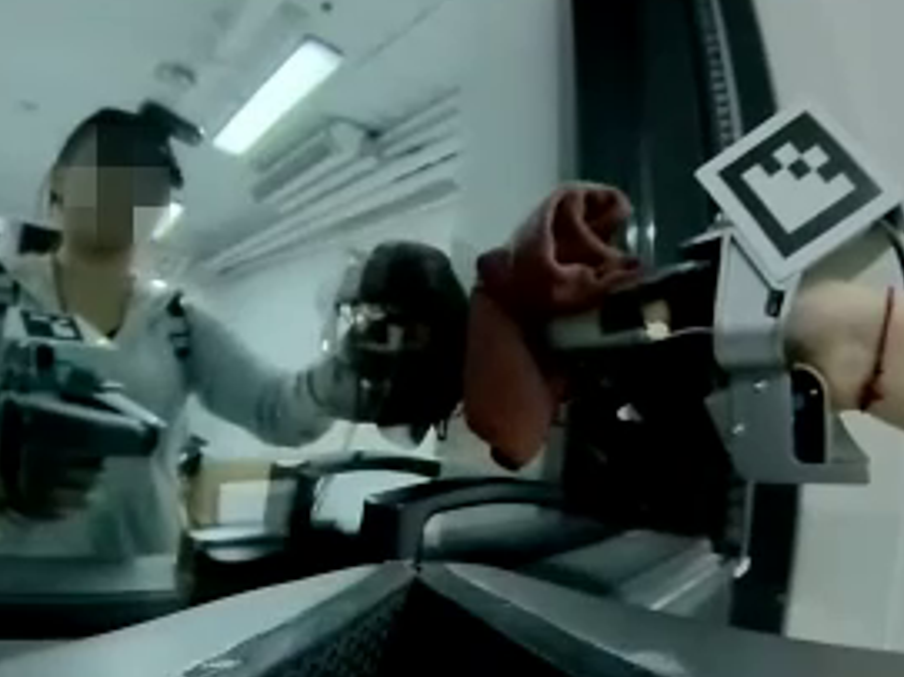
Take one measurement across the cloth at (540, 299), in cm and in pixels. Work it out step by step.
Real size ≈ 14.5 cm
Edge pixels: (471, 425), (603, 189)
Size in the image = sqrt((603 - 471)^2 + (425 - 189)^2) = 270 px
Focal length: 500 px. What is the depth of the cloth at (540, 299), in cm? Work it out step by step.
Depth = focal length * real size / size in the image = 500 * 14.5 / 270 = 26.9 cm
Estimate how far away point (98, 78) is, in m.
2.523
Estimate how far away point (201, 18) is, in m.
2.107
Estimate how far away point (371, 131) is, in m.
3.030
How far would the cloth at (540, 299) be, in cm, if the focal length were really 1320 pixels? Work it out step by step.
Depth = focal length * real size / size in the image = 1320 * 14.5 / 270 = 70.9 cm
